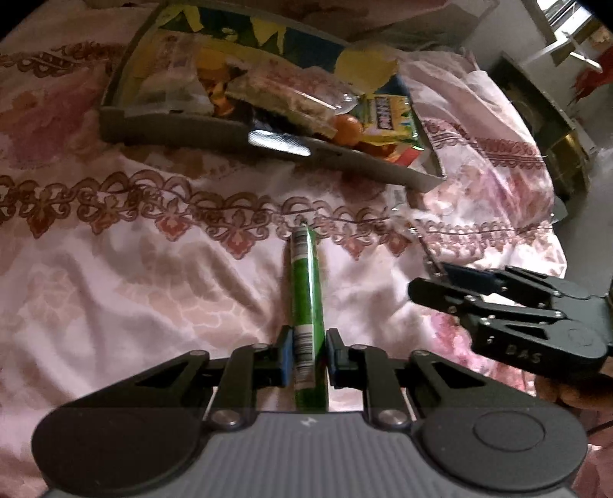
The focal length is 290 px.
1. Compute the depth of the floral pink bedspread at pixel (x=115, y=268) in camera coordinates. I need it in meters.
Roughly 0.131 m.
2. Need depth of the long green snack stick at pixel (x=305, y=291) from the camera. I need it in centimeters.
Roughly 16.3 cm.
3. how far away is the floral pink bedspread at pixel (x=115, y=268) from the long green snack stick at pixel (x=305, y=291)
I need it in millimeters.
Roughly 111 mm.
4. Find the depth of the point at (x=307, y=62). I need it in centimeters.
Roughly 32.1 cm.
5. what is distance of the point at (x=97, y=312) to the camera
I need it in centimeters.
Roughly 11.6 cm.
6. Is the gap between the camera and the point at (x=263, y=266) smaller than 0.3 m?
Yes.
